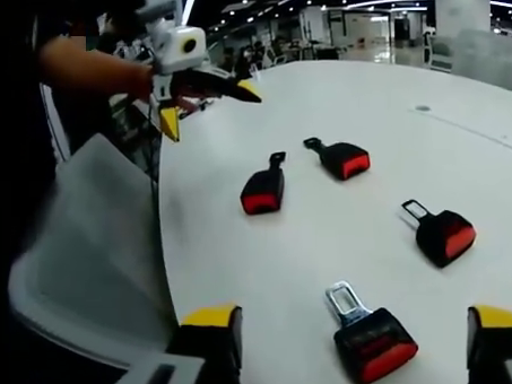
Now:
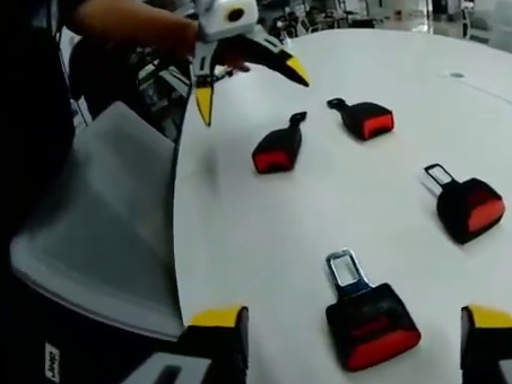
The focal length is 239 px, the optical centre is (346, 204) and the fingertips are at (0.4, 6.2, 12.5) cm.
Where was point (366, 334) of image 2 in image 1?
[373, 351]
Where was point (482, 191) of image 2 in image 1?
[454, 221]
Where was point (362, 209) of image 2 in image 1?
[349, 245]
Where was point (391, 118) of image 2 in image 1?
[367, 158]
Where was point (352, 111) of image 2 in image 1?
[329, 151]
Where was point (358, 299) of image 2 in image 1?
[360, 324]
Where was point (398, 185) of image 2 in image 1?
[378, 221]
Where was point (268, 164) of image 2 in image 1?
[256, 206]
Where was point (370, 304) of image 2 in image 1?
[372, 326]
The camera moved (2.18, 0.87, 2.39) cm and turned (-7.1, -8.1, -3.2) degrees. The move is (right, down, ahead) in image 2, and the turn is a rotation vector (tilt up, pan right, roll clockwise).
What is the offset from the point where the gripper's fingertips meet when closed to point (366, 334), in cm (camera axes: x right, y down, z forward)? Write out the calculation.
Match in image 1: (373, 351)
Lens distortion: large, but it has little effect on this depth
Corrected for the turn = (373, 351) rotated by (7.1, 8.1, 3.2) degrees = (398, 318)
Shift in x = 398 - 366 = 32 px
Pixels from centre = 398 - 346 = 52 px
Depth = (focal length · move right - pixels from centre · move ahead) / shift = (239 · 2.18 - 52 · 2.39) / 32 = (521.02 - 124.28) / 32 = 396.74 / 32 = 12.4 cm
Right of the camera ≈ 1.2 cm
Down from the camera ≈ 7.6 cm
From the fingertips = (right, down, depth) - fingertips = (1.2, 7.6, 12.4) - (0.4, 6.2, 12.5) = (0.8, 1.4, -0.1) cm
Between the fingers? maybe
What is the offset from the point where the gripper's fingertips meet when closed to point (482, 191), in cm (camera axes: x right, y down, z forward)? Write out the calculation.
Match in image 1: (454, 221)
Lens distortion: too large to triangulate
Estimated depth ≈ 17.4 cm
Right of the camera ≈ 11.2 cm
Down from the camera ≈ -1.1 cm
From the fingertips = (right, down, depth) - fingertips = (11.2, -1.1, 17.4) - (0.4, 6.2, 12.5) = (10.8, -7.3, 4.9) cm
Between the fingers? no
